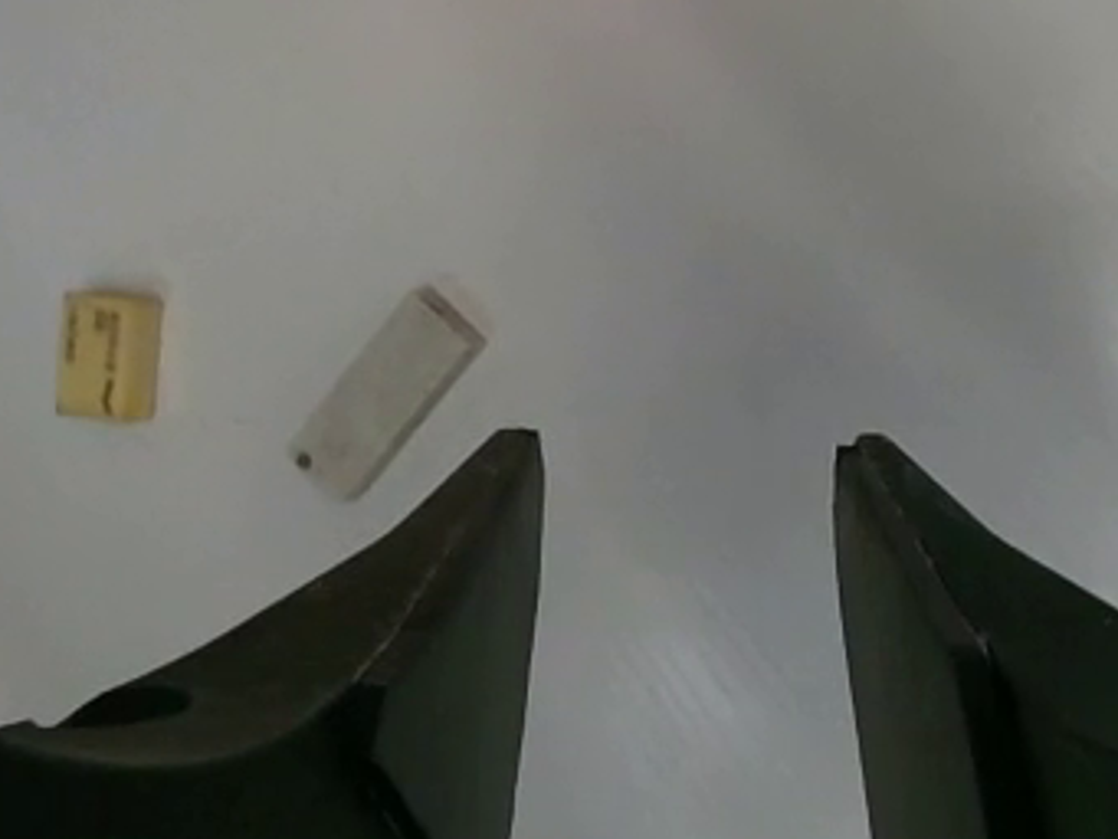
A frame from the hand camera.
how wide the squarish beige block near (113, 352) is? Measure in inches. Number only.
1.0

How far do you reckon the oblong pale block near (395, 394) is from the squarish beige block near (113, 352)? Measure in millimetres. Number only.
81

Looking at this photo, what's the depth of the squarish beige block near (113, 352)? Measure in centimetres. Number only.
33.1

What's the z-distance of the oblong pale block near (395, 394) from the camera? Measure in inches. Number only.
12.2

